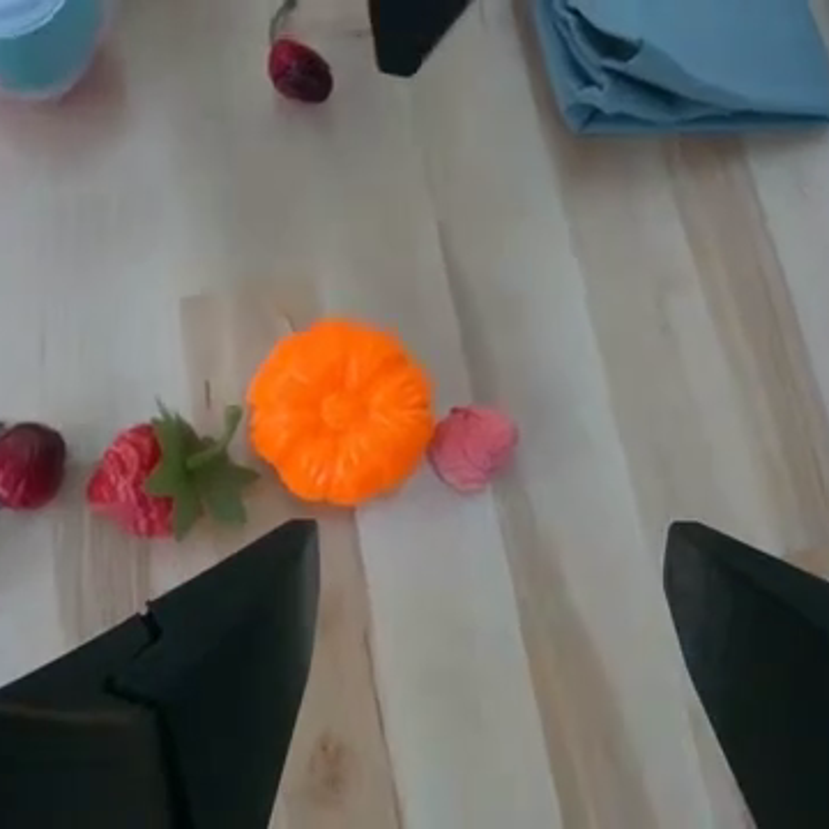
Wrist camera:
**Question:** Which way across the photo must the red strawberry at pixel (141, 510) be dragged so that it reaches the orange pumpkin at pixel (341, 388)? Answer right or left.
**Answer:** right

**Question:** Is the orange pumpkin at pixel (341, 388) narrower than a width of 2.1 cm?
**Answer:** No.

